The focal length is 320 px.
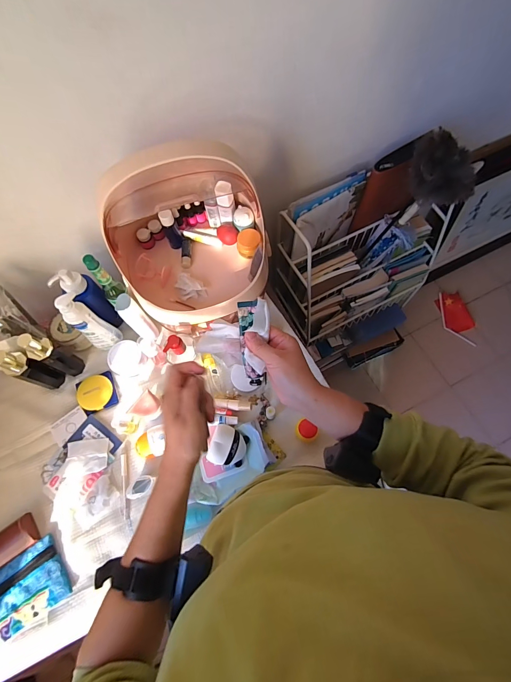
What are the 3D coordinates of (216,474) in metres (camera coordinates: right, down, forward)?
(-0.079, 0.270, 0.657)

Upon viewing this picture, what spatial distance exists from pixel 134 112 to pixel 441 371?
4.934 feet

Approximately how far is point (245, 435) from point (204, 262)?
1.265 ft

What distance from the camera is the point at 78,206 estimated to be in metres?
0.612

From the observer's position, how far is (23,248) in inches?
25.21

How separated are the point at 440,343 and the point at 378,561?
4.916 ft

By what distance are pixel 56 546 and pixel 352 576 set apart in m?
0.640

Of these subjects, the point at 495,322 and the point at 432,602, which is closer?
the point at 432,602

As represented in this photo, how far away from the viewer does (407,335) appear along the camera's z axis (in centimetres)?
154.7

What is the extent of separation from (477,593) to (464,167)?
0.820 metres

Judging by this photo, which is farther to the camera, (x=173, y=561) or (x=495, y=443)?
(x=495, y=443)

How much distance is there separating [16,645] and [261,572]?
24.98 inches

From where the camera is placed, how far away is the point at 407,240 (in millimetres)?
929

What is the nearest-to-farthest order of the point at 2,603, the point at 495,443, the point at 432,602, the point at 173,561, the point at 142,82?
1. the point at 432,602
2. the point at 173,561
3. the point at 142,82
4. the point at 2,603
5. the point at 495,443

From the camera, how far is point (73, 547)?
626mm

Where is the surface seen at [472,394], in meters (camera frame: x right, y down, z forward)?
(0.986, 0.241, 1.470)

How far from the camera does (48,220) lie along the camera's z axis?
617 mm

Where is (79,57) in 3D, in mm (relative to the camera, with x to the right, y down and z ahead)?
(-245, -395, 450)

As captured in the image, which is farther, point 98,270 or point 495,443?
point 495,443

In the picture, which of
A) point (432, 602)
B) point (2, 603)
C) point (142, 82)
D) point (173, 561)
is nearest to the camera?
point (432, 602)

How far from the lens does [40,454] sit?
689mm

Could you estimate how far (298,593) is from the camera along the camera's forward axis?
23.7 centimetres

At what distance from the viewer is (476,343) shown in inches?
60.21
